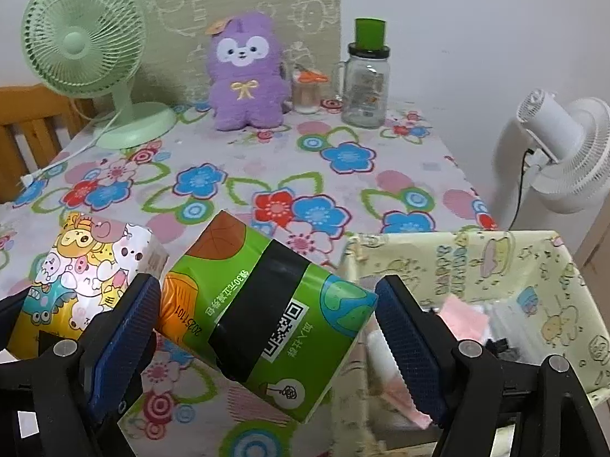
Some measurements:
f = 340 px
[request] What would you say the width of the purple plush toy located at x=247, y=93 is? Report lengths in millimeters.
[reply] 131 millimeters
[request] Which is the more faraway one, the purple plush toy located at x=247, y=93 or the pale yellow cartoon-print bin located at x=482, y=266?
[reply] The purple plush toy
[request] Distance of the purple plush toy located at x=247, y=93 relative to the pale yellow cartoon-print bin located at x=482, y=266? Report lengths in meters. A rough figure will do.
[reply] 0.45 meters
